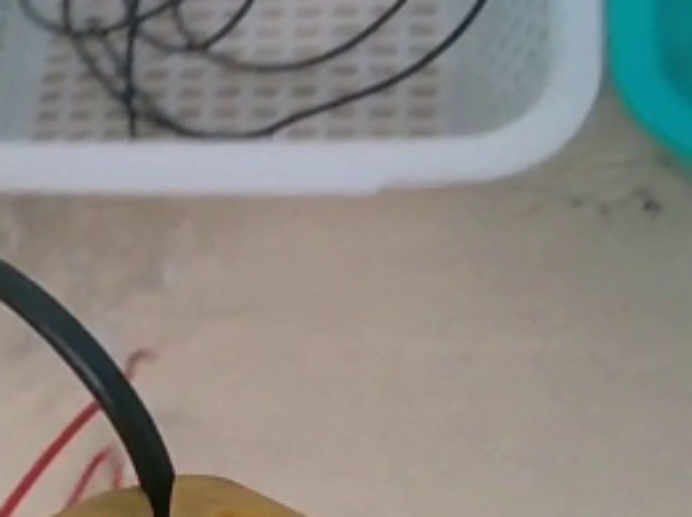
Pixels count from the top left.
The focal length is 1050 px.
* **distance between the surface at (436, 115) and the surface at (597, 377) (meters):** 0.114
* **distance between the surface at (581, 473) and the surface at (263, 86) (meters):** 0.188
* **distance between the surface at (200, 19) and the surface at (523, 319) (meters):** 0.182
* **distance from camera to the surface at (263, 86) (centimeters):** 43.1
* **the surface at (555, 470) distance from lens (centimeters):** 38.2
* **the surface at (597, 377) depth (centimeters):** 39.1
